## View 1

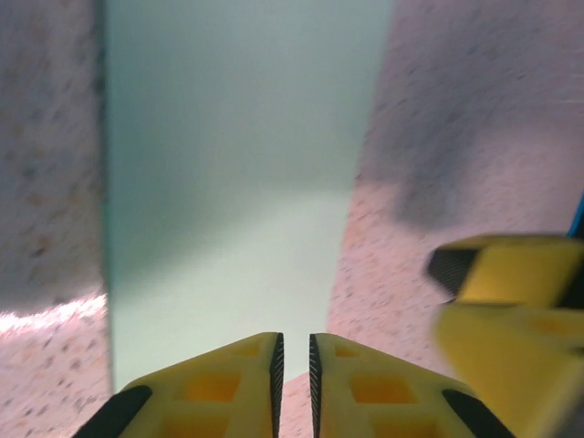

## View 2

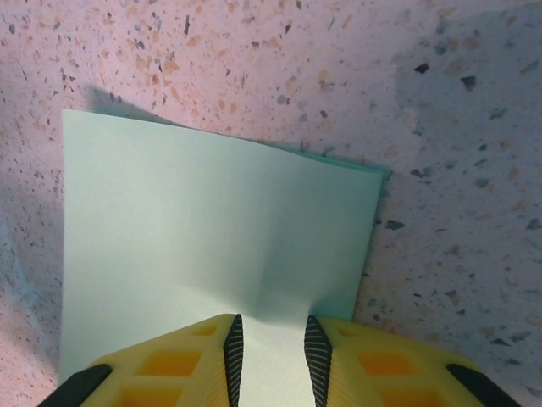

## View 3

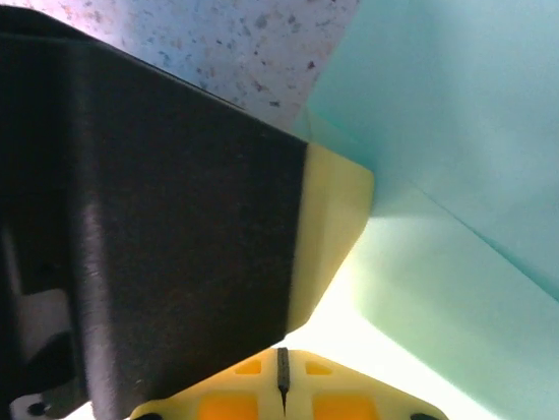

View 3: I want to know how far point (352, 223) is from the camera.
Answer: Looks like 0.084 meters.
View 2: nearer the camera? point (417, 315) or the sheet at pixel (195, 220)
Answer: Point (417, 315) is closer to the camera.
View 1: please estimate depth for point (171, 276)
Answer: Estimated at 0.115 meters.
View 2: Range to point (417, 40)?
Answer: Roughly 0.061 meters.
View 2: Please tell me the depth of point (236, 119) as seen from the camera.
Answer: Depth: 0.083 meters.
